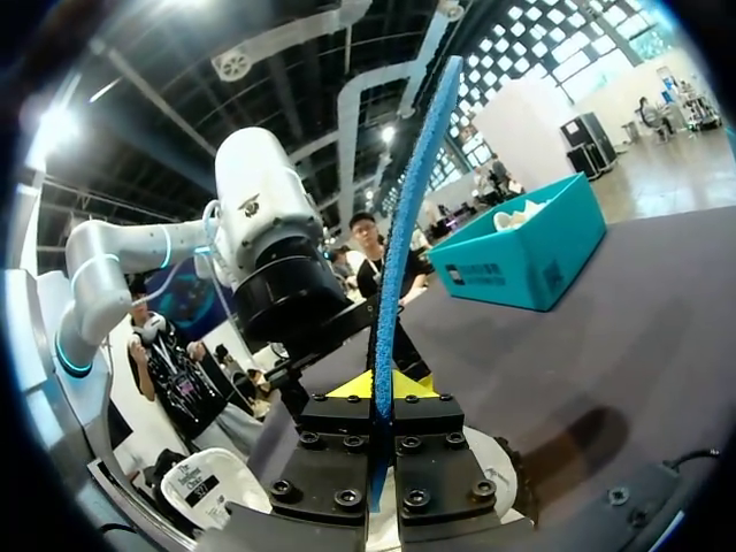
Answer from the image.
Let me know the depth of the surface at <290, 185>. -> I'd estimate 20.6 cm.
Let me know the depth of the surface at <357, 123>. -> I'd estimate 545.3 cm.
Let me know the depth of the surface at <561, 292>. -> I'd estimate 32.0 cm.
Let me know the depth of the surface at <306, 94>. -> I'd estimate 402.5 cm.
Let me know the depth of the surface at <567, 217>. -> I'd estimate 32.1 cm.
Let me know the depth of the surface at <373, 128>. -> I'd estimate 607.9 cm.
